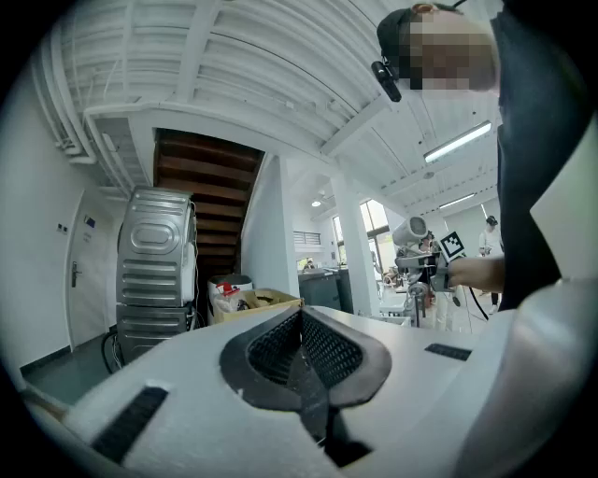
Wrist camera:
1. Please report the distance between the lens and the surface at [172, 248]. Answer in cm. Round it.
78 cm
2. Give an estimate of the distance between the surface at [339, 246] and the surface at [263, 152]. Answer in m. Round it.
3.23 m
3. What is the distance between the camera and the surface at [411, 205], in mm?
3832 mm
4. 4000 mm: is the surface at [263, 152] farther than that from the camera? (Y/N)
N
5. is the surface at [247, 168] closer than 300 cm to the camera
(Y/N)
Y
